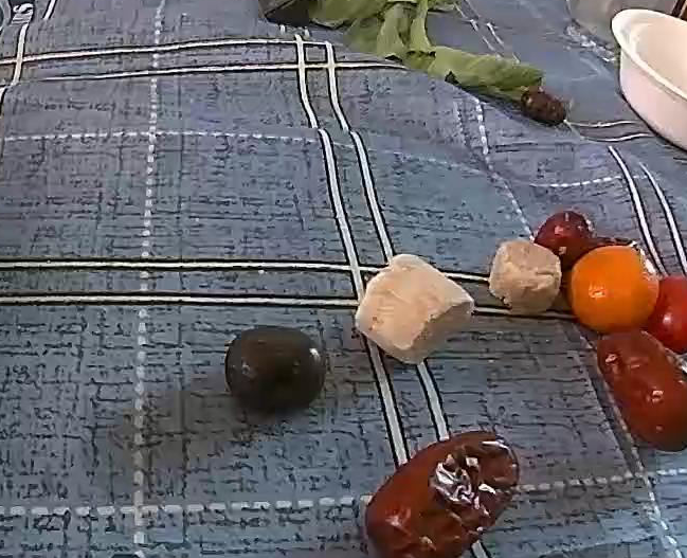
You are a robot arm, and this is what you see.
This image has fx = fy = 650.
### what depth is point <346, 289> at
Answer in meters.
0.220 meters.

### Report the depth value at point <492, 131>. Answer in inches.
12.2 inches.

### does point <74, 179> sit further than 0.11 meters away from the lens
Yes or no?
Yes.

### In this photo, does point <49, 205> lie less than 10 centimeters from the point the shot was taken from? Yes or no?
No.

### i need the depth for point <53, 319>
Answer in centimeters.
18.3 centimeters.

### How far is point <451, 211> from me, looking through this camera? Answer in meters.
0.268 meters.

